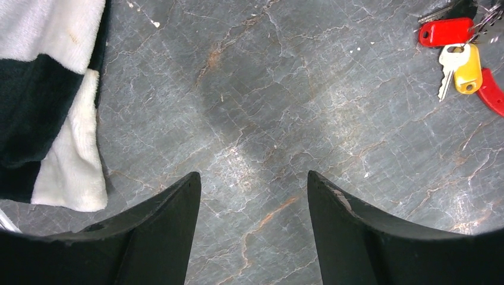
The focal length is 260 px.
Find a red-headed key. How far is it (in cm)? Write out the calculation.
Pixel: (441, 32)
Endpoints: (419, 35), (473, 29)
Apparent size = √((473 − 419)² + (35 − 29)²) = 54 px
Real size ≈ 4.9 cm
Distance = focal length × real size ÷ apparent size = 260 × 4.9 ÷ 54 = 23.6 cm
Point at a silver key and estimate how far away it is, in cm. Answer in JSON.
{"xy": [454, 59], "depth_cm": 24.2}
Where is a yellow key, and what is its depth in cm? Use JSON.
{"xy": [468, 77], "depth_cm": 24.7}
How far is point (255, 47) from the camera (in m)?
0.232
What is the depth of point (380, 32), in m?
0.235
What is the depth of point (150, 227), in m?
0.078
